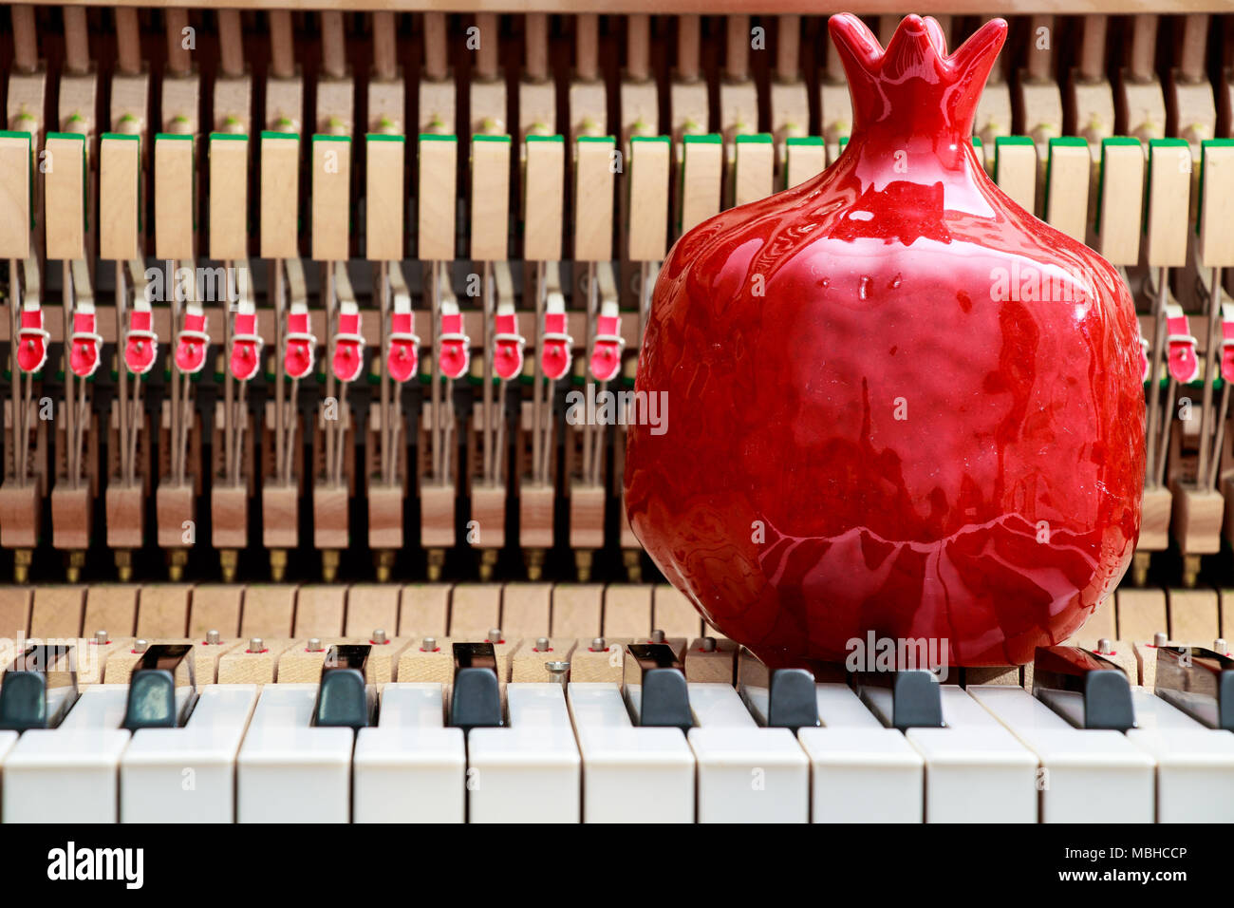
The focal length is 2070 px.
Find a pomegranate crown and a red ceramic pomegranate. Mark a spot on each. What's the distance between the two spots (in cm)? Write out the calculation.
Pomegranate crown: at (914, 74), depth ≈ 49.0 cm
Red ceramic pomegranate: at (892, 395), depth ≈ 47.0 cm
Gap across the image ≈ 7.7 cm
Depth gap = 49.0 - 47.0 = 2.0 cm
Distance = √(gap across the image² + depth gap²) = √(7.7² + 2.0²) = 8.0 cm
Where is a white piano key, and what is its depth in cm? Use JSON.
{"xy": [1076, 761], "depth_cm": 42.5}
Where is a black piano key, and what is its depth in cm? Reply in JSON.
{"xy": [1084, 689], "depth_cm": 44.9}
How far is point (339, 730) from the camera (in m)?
0.436
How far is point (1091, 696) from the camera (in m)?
0.447
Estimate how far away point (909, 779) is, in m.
0.424
